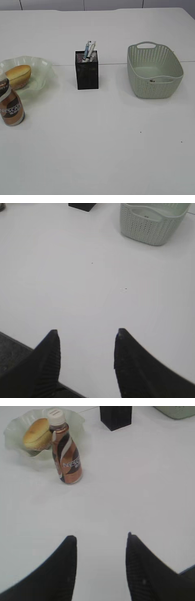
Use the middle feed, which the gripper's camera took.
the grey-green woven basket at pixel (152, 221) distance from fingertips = 0.405 metres
